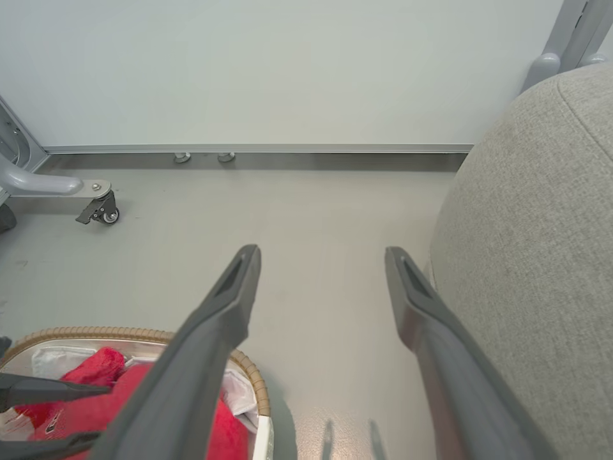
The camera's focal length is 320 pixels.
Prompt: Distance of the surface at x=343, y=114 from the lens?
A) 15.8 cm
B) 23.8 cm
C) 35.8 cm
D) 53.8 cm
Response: D

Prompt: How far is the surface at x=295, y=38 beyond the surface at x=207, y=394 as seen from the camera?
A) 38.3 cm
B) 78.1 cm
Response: A

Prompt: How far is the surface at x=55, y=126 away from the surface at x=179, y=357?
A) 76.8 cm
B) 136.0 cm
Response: A

